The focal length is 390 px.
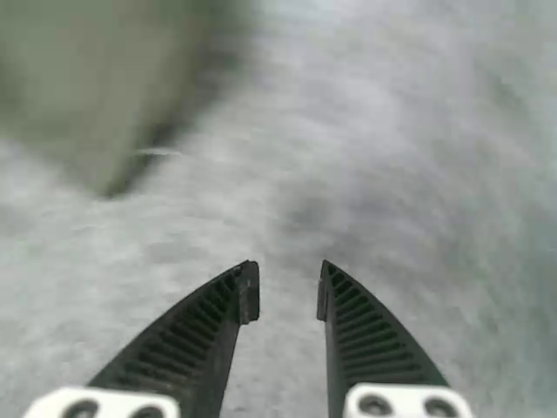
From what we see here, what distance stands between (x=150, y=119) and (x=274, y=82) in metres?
0.04

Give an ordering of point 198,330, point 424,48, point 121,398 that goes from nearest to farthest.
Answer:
point 121,398 < point 198,330 < point 424,48

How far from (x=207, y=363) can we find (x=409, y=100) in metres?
0.11

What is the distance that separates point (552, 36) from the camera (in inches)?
5.39

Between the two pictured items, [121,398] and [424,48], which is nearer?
[121,398]

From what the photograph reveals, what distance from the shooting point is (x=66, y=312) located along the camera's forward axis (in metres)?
0.15

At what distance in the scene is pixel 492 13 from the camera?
134 mm

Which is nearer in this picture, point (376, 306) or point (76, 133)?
point (376, 306)

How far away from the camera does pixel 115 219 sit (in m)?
0.15

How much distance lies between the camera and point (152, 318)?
157 millimetres

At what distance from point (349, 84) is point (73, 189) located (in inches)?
4.17

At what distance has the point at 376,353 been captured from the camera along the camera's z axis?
90 millimetres

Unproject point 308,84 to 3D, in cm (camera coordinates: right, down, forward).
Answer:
(1.2, -4.2, 13.8)

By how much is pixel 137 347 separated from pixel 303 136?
8.8 cm

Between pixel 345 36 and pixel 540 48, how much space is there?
6.9cm

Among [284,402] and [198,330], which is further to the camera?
[284,402]

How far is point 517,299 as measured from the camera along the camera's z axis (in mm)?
160

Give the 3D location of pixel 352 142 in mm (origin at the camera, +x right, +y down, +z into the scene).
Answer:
(28, -23, 143)

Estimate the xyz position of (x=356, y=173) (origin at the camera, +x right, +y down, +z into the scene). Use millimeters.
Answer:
(30, -12, 146)

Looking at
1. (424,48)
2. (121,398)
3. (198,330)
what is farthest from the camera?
(424,48)

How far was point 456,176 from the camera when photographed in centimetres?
14.8

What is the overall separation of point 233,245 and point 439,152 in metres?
0.08

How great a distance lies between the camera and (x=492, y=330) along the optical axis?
0.16 m
